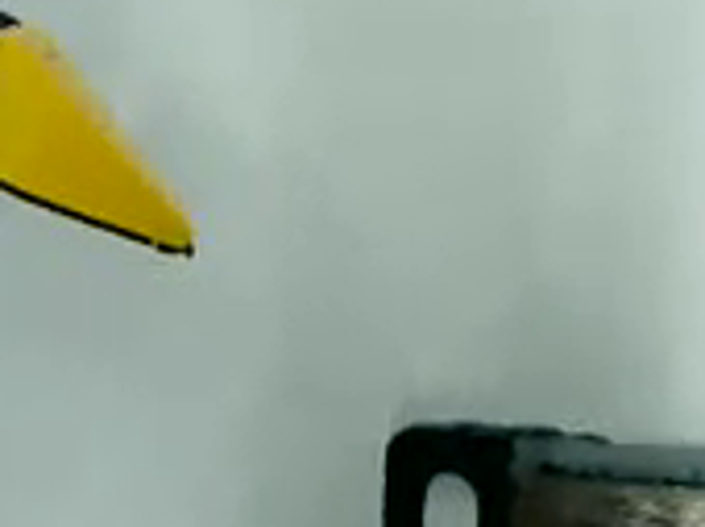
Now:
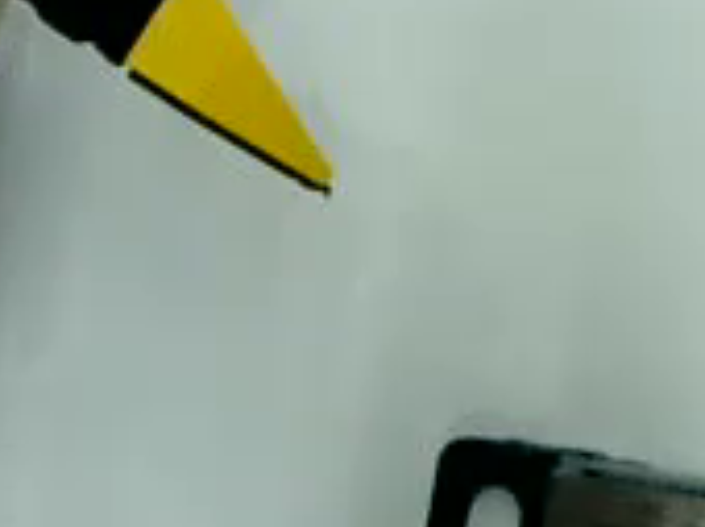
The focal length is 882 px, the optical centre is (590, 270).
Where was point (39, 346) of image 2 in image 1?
out of view
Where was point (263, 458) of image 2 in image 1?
[201, 472]
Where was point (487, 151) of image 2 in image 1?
[397, 121]
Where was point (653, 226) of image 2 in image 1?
[581, 186]
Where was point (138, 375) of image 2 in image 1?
[62, 399]
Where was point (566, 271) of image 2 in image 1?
[493, 244]
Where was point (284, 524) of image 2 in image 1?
out of view
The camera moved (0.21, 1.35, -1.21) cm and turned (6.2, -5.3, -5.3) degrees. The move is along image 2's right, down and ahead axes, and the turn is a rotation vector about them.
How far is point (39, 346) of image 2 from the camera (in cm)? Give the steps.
Match in image 1: out of view, so can't triangulate
Depth ≈ 20.8 cm
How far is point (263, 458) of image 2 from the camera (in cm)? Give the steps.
Match in image 1: (201, 472)
Lens distortion: too large to triangulate
Depth ≈ 19.7 cm
